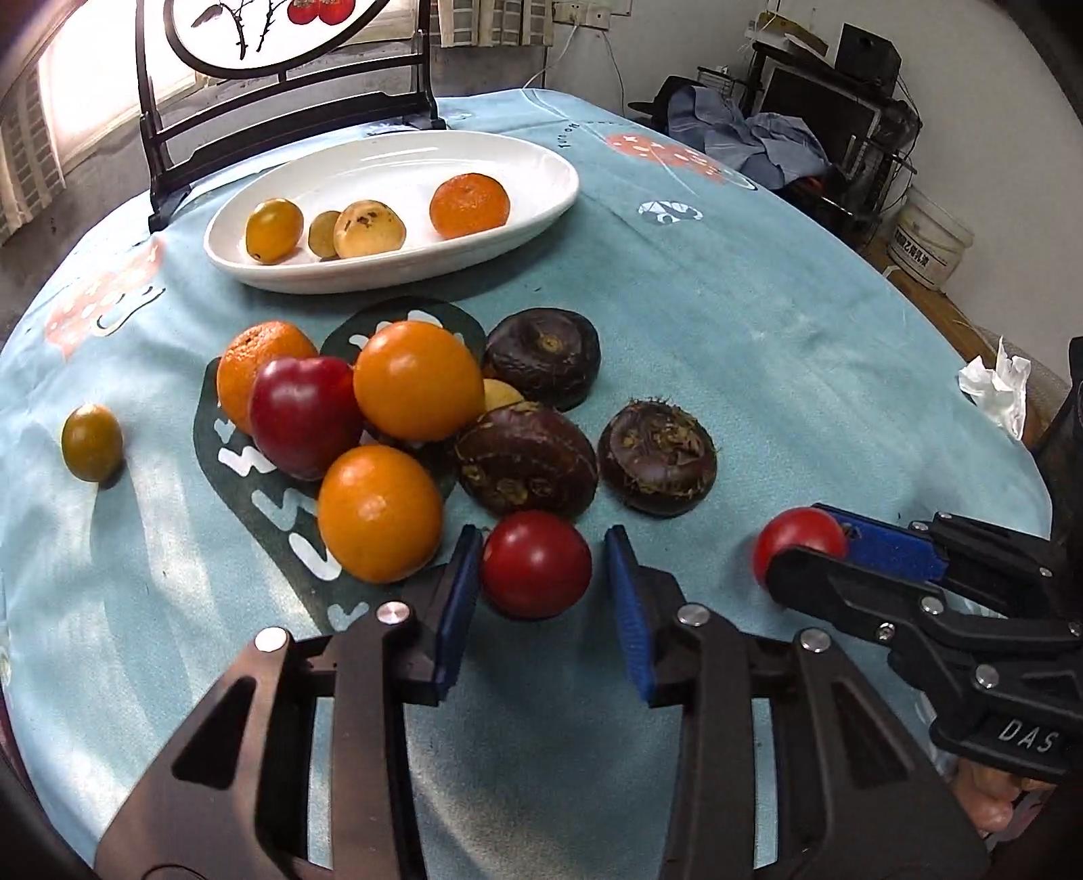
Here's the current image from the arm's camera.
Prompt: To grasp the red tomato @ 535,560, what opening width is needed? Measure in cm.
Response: Approximately 2.9 cm

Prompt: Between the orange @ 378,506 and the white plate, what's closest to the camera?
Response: The orange

